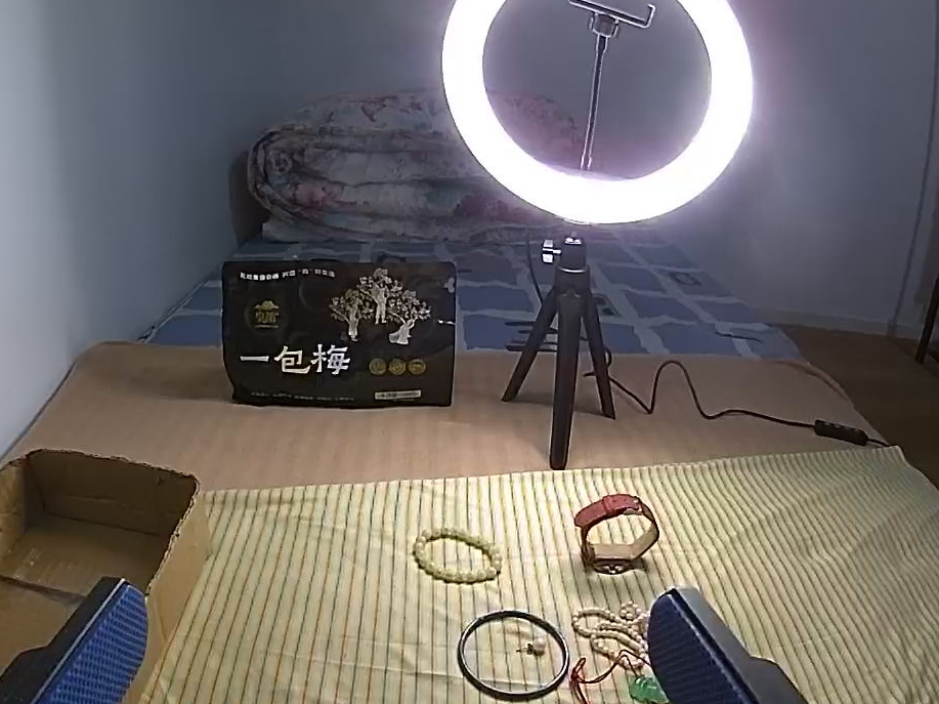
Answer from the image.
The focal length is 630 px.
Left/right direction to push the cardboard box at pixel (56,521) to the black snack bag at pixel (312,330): right.
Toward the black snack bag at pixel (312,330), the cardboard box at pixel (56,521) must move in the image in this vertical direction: up.
